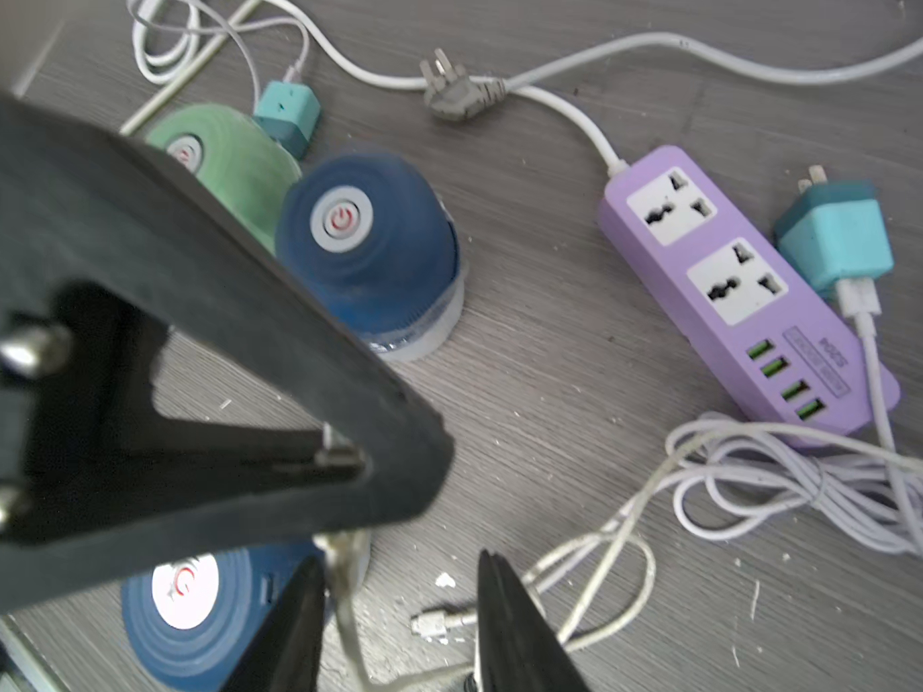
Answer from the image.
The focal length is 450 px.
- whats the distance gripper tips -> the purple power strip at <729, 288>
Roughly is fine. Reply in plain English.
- The fingertips are 22 cm from the purple power strip at <729, 288>.
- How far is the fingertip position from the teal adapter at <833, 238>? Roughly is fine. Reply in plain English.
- I estimate 25 cm.
